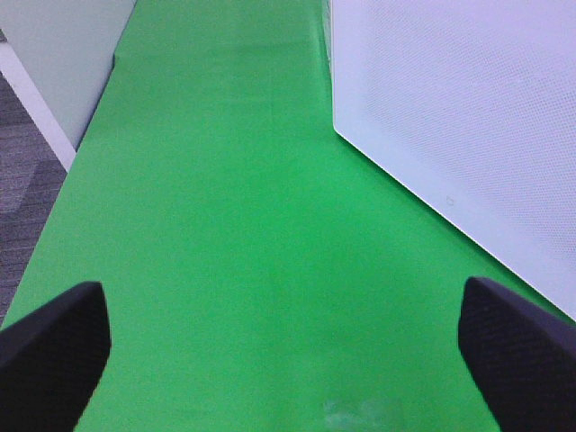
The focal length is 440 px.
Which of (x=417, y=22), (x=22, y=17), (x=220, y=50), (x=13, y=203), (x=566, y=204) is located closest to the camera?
(x=566, y=204)

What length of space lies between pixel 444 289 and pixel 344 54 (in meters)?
0.246

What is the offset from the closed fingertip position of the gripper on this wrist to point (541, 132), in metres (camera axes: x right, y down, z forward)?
(0.172, -0.074, 0.181)

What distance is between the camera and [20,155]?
170.9cm

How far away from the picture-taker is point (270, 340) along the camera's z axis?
387 mm

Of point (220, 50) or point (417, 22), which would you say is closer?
point (417, 22)

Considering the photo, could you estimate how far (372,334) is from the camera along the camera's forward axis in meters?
0.381

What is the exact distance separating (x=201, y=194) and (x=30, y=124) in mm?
1659

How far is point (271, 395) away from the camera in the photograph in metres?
0.356

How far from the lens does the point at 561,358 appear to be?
8.2 centimetres

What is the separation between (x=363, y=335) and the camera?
38.1cm

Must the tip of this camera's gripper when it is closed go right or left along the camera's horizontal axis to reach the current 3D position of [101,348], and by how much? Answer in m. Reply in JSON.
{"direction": "left", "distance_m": 0.048}

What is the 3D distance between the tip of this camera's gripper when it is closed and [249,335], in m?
0.288

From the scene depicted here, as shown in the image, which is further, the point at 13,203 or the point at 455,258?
the point at 13,203

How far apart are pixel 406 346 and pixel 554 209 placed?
0.513 ft

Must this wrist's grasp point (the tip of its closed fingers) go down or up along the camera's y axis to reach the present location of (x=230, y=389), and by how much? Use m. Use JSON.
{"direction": "down", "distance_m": 0.125}

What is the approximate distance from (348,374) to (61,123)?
46.0cm

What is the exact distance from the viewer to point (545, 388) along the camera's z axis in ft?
0.286

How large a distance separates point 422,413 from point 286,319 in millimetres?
131

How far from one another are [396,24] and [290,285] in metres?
0.247

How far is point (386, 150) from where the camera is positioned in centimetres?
46.8

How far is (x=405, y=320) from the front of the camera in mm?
385

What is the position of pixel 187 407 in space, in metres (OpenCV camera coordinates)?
(-0.079, 0.168, 0.358)

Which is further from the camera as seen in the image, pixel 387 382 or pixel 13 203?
pixel 13 203

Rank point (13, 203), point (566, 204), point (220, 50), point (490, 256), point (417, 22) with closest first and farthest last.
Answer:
point (566, 204), point (417, 22), point (490, 256), point (220, 50), point (13, 203)

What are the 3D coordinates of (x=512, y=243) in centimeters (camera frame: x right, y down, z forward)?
(19.0, 4.0, 37.6)

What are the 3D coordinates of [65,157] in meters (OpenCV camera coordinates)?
(-0.296, -0.053, 0.599)
